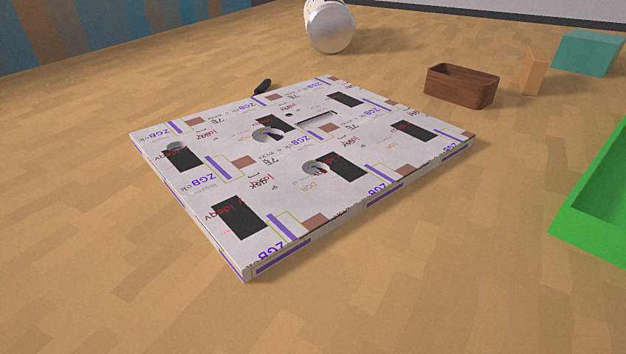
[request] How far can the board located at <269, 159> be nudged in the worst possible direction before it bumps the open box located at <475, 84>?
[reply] 5.8 centimetres.
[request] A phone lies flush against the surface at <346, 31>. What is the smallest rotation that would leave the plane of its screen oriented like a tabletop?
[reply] 90 deg.
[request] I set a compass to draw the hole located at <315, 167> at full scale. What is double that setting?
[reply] 2.0 centimetres.
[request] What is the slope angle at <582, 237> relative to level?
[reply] 90 deg.
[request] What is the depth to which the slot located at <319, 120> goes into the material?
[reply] 0.4 centimetres.
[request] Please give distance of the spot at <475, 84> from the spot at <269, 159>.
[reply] 21.5 centimetres.
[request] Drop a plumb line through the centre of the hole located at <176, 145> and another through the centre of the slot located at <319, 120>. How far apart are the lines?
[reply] 11.9 centimetres.
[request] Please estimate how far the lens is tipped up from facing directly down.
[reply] 54 deg.
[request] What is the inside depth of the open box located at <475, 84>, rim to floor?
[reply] 2.3 centimetres.
